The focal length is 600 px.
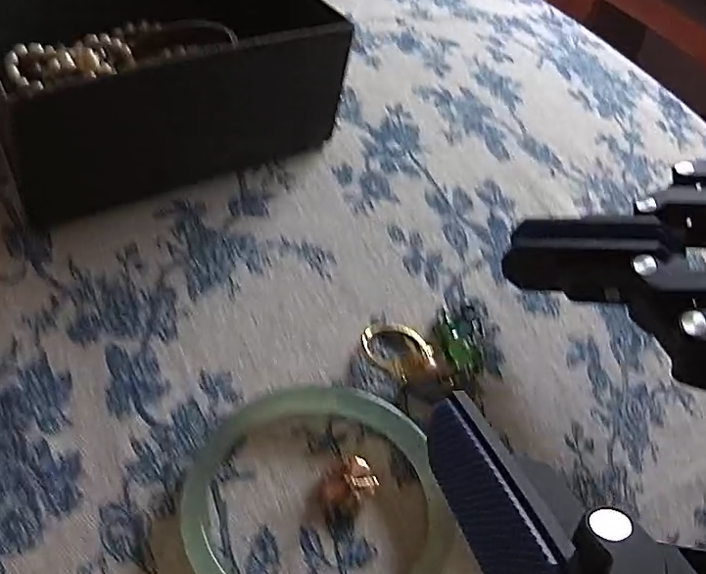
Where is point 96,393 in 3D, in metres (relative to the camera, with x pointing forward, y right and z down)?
(0.156, -0.071, 0.031)

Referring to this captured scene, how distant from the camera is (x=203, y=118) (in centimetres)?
19.3

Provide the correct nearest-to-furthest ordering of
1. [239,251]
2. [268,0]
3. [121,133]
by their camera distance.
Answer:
1. [121,133]
2. [239,251]
3. [268,0]

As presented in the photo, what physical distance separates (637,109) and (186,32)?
0.28m

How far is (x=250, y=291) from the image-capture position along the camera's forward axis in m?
0.19

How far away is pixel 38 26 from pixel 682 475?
327 mm

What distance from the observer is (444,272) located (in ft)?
0.71

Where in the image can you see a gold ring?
[396, 346]

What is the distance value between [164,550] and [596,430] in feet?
0.45

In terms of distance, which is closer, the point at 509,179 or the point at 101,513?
the point at 101,513

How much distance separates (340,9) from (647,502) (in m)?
0.30

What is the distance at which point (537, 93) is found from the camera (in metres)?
0.32

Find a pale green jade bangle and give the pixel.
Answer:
(316, 513)

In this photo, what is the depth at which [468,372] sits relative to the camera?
0.605 ft

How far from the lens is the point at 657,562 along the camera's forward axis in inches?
2.74

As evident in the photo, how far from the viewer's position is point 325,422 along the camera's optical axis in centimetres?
16.8

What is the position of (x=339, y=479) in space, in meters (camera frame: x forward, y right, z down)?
(0.152, -0.002, 0.050)

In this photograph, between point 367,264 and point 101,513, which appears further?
point 367,264

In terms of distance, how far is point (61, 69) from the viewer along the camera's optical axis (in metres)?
0.19

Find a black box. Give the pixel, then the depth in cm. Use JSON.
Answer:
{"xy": [160, 68], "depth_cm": 16.7}
